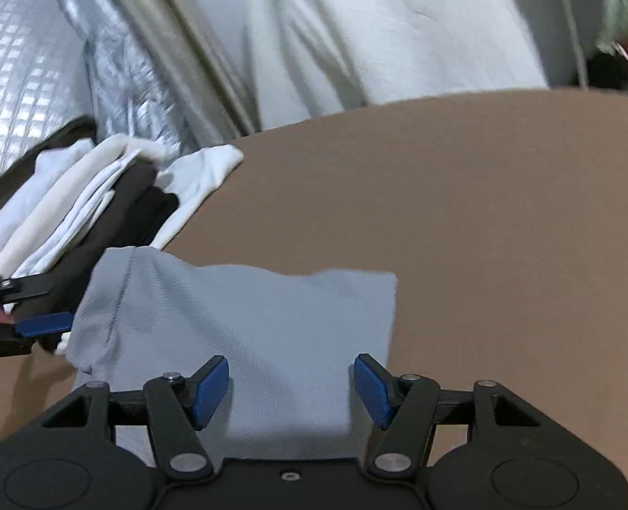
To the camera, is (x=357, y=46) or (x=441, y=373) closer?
(x=441, y=373)

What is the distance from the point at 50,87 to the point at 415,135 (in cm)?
110.3

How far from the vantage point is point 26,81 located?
71.4 centimetres

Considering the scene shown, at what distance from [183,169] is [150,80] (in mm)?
794

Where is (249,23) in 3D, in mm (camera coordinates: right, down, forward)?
(-188, -759, 924)

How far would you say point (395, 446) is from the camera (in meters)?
0.061

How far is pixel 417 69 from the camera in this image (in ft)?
2.410

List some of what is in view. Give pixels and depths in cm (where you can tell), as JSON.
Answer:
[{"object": "grey knit garment", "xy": [249, 325]}, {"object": "white sheet", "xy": [389, 32], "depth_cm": 71.6}, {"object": "brown table", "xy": [505, 222], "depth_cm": 26.9}]

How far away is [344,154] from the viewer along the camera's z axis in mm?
508

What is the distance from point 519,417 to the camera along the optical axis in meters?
0.072

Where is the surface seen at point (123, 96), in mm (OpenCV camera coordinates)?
(-731, -654, 1112)

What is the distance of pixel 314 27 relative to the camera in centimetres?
79.7

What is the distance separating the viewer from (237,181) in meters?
0.600

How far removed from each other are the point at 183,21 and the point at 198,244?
1237mm

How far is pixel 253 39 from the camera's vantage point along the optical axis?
0.944 meters

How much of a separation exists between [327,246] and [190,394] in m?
0.255

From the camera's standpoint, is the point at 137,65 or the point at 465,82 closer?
the point at 465,82

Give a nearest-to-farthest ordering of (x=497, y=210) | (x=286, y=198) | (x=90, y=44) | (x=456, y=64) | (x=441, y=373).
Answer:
(x=441, y=373) < (x=497, y=210) < (x=286, y=198) < (x=456, y=64) < (x=90, y=44)
